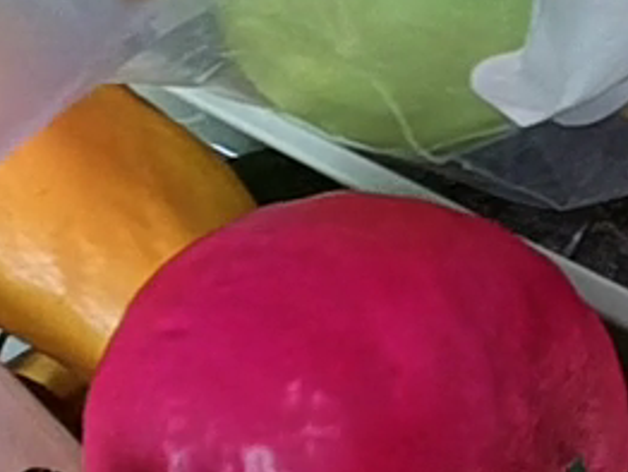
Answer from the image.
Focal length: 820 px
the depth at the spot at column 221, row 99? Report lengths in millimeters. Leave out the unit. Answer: 146
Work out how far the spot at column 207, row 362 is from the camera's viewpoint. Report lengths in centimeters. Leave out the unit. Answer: 8.7
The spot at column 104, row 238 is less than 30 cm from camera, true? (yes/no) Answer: yes
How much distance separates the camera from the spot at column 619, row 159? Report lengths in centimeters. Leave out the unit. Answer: 15.9
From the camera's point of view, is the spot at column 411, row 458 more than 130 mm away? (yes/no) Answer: no
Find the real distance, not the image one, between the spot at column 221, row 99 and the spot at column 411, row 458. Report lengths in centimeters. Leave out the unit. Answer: 8.4
